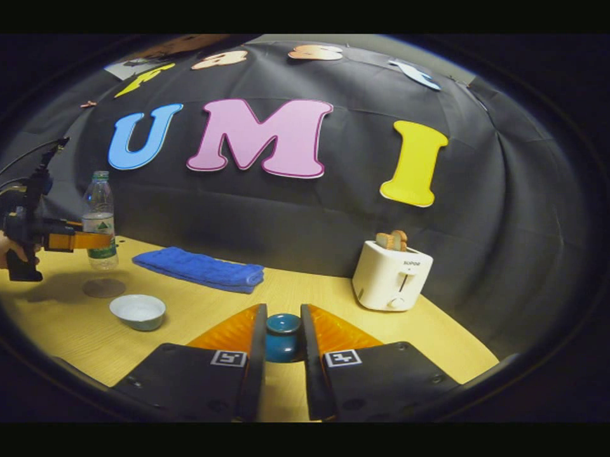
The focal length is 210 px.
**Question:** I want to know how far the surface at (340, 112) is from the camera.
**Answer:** 533 mm

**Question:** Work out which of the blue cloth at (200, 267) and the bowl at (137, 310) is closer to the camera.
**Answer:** the bowl

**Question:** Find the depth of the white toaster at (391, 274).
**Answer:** 351 mm

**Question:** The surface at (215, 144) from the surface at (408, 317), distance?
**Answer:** 734 mm

